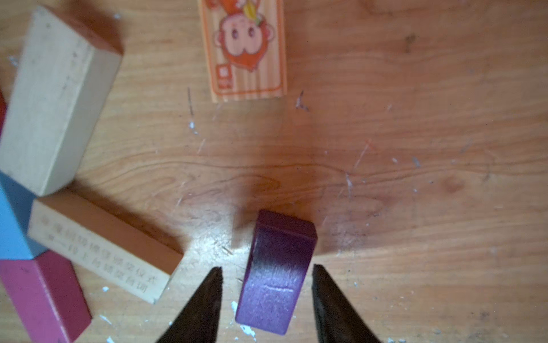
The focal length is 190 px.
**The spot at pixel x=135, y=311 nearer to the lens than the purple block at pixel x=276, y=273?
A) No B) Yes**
A

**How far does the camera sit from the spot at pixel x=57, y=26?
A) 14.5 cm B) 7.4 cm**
B

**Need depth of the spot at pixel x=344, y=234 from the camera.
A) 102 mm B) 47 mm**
A

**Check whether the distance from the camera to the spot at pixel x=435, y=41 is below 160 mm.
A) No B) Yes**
B

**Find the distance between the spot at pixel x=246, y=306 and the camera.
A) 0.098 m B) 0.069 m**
A

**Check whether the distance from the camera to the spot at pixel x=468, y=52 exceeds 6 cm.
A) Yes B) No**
A

